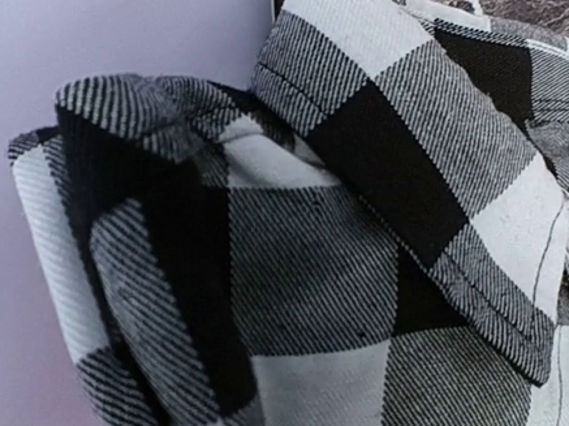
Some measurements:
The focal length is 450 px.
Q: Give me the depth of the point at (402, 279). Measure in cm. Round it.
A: 9 cm
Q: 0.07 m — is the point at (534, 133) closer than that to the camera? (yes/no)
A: no
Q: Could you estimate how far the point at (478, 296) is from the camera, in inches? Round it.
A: 4 in
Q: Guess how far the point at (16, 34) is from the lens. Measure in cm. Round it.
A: 19 cm
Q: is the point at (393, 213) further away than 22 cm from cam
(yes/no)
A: no
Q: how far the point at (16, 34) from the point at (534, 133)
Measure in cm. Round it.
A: 24 cm
